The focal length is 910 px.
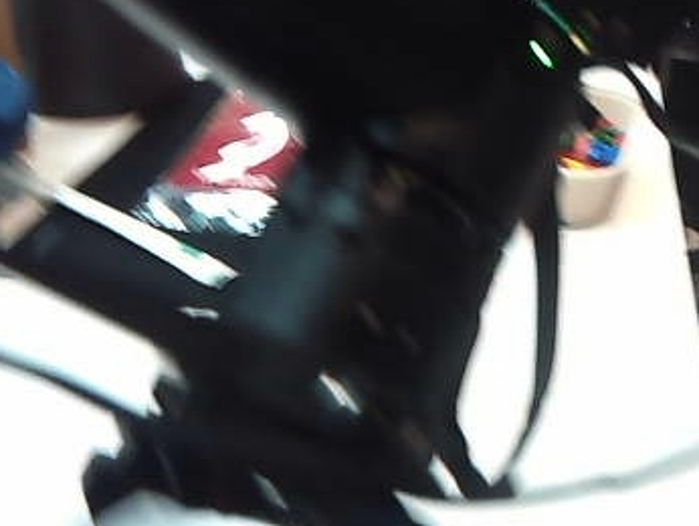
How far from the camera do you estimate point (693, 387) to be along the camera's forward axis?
0.49m

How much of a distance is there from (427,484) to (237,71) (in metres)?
0.09

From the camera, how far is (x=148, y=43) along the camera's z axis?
79.2 cm

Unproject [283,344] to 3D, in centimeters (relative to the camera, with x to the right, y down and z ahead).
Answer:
(-1.3, 1.6, 18.0)

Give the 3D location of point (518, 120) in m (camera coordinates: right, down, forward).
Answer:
(0.037, -0.031, 0.198)

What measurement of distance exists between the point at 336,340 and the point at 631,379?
35.5 cm

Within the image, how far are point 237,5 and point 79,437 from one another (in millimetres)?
338

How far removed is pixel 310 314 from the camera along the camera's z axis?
18.3cm

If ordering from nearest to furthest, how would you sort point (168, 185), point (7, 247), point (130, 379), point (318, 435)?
point (318, 435), point (130, 379), point (7, 247), point (168, 185)

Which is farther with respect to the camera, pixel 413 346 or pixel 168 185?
pixel 168 185

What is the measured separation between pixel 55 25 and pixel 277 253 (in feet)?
2.08

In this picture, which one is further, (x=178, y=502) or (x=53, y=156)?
(x=53, y=156)

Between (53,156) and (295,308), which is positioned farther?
(53,156)

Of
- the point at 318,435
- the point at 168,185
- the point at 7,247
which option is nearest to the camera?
the point at 318,435

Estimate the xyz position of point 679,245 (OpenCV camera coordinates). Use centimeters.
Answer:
(23.2, -1.2, 62.4)

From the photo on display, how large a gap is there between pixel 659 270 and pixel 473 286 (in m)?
0.43

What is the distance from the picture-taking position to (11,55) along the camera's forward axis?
0.71 m

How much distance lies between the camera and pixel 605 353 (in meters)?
0.52

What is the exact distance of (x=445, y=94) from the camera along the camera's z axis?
190 mm

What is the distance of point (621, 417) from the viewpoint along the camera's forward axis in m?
0.47

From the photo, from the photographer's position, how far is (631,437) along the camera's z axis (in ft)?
1.49

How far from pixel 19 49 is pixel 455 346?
67.7 cm

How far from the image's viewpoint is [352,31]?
17.9cm
